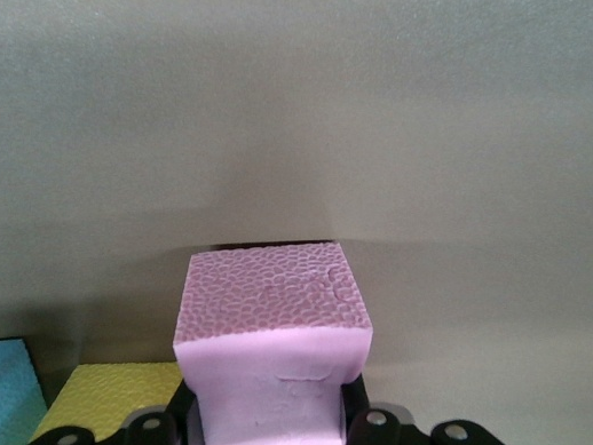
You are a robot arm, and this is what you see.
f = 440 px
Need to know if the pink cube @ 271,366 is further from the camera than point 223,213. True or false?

False

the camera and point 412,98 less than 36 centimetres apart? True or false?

True

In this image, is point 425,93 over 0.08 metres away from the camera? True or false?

True

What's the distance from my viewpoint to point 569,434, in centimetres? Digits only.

23.1

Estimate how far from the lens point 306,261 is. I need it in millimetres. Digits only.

164

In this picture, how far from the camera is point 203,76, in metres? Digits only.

0.160

